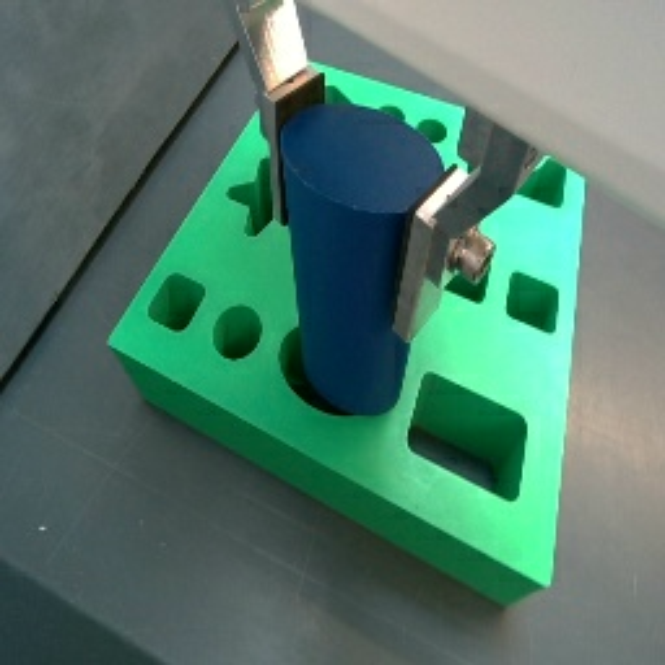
<question>What is the distance between the camera and the point at column 76, row 611? Use m.</question>
<answer>0.209 m</answer>
<question>Please estimate how far the point at column 481, row 292 lies from the point at column 76, row 611. Use m.</question>
<answer>0.264 m</answer>
<question>How much distance lies between the point at column 297, row 596 and the point at column 240, row 455, point to point? Use m.</question>
<answer>0.068 m</answer>
<question>What's the camera depth reading for the point at column 484, row 513? Use m.</question>
<answer>0.180 m</answer>
<question>I'd like the distance from the camera to the point at column 577, row 302. Use m.</question>
<answer>0.288 m</answer>
<question>Measure the straight-line distance from the point at column 577, row 302 to the point at column 484, row 513. Use m.</question>
<answer>0.172 m</answer>
